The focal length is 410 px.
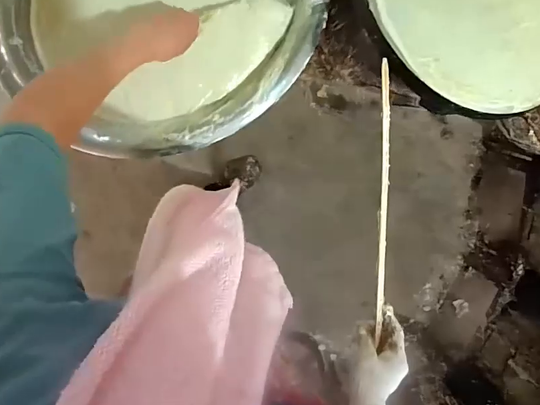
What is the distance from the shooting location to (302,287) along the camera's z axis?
1.43m

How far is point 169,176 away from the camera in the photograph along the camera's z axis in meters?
1.27

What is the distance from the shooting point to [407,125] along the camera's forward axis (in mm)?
1269

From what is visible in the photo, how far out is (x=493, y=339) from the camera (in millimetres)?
1067

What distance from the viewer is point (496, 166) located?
1392mm

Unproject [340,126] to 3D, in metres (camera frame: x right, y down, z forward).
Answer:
(0.221, -0.242, 1.272)

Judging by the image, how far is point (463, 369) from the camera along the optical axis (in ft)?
3.73

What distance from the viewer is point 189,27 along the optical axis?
510mm

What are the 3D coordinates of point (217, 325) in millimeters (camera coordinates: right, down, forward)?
(-32, 75, 242)

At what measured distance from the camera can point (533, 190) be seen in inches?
40.37

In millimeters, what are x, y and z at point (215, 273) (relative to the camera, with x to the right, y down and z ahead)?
(-38, 50, 285)

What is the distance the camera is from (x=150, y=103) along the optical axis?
2.135ft
